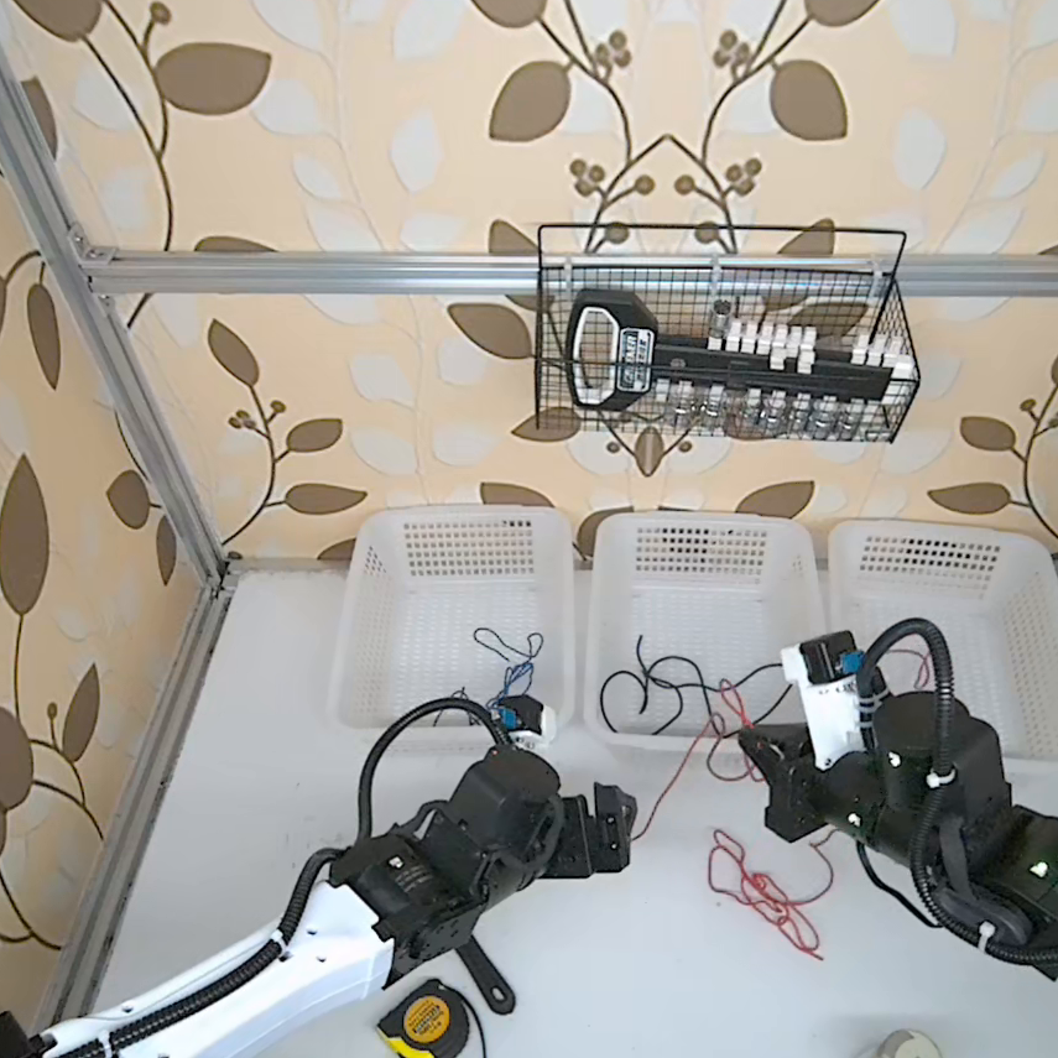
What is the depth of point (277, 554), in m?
1.259
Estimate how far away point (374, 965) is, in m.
0.535
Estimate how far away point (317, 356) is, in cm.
102.2
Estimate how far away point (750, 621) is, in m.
1.166
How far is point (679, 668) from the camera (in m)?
1.117
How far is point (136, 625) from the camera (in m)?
1.075
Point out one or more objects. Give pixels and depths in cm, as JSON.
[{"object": "black socket set rail", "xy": [616, 348], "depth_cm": 84.8}, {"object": "yellow black tape measure", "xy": [425, 1030], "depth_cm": 81.8}, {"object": "back black wire basket", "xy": [645, 331], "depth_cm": 83.3}]
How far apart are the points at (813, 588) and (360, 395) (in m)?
0.572
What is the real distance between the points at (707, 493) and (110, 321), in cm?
70.9
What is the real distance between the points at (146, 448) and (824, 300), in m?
0.802
